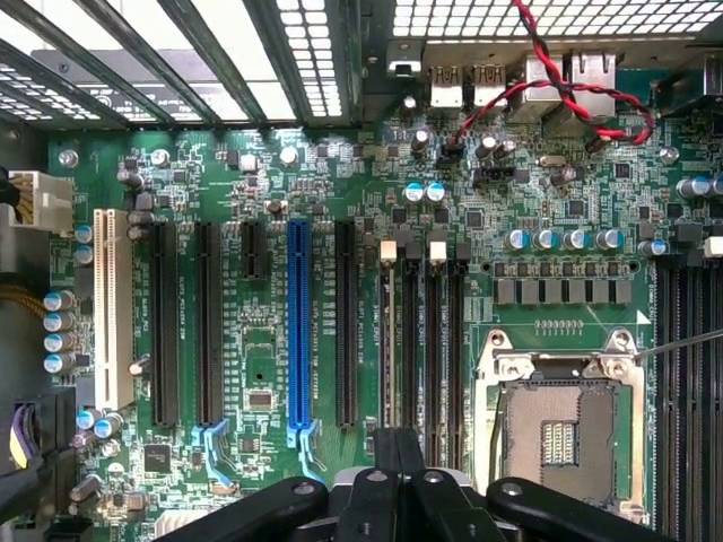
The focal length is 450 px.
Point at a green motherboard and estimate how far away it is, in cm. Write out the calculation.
Position in the image: (433, 288)
Edges: (75, 333), (655, 316)
Size in pixels = sqrt((655 - 75)**2 + (333 - 316)**2) = 580 px
Real size ~ 26.3 cm
Distance from the camera = focal length * real size / size in pixels = 450 * 26.3 / 580 = 20.4 cm
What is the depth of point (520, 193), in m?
0.199
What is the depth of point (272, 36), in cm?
12.2
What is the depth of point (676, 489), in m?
0.198
